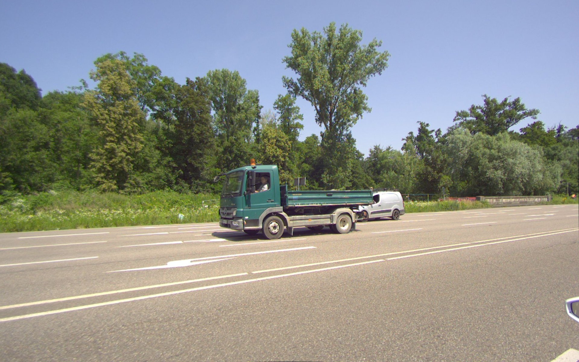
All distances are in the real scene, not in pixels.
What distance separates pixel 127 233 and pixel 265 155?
35.9 metres

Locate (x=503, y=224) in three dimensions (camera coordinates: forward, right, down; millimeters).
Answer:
(13092, 9344, 1736)

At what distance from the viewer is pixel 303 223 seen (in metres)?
11.2

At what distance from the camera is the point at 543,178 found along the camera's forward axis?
55.9 metres

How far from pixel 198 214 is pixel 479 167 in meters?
52.4

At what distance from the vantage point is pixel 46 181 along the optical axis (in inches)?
1099

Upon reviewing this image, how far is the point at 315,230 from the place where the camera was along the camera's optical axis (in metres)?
12.0

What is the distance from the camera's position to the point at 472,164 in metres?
55.2

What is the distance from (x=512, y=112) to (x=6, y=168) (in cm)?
10057

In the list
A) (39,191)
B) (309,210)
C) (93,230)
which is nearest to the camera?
(309,210)

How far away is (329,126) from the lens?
61.7m

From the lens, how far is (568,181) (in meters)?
62.0

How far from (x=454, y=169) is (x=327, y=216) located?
54.3 m

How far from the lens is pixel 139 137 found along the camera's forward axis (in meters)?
29.6

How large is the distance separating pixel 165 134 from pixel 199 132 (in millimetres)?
3633

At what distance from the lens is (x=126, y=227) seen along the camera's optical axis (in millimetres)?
14679

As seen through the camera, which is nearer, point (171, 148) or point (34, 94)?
point (171, 148)

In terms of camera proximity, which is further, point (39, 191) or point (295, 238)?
point (39, 191)

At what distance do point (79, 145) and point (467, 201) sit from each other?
4285 centimetres

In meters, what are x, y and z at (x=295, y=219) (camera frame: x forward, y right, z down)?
(10.65, 0.13, 1.26)

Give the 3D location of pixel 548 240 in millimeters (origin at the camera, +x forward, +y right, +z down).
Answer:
(8344, 7212, 1552)

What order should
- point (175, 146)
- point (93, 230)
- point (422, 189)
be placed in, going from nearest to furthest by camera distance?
point (93, 230), point (175, 146), point (422, 189)

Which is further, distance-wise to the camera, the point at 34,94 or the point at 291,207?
the point at 34,94
